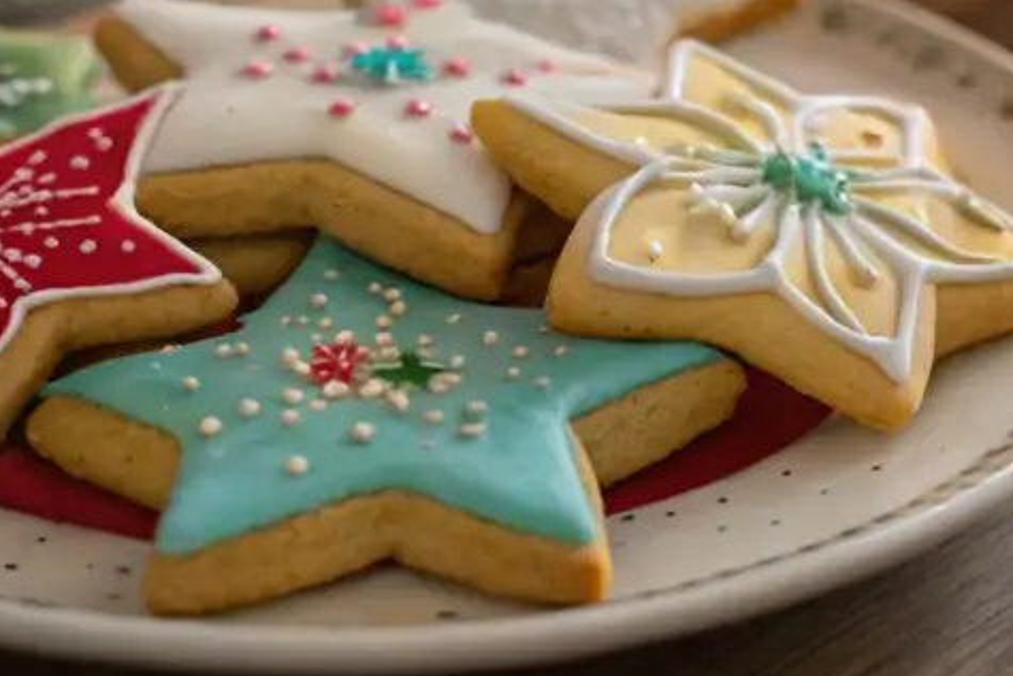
How long is it, the teal star cookie located at (376, 442)? Tell me briefly.

It's 10.8 centimetres long.

The teal star cookie located at (376, 442) — depth? Tell me briefly.

I'd say 58.2 centimetres.

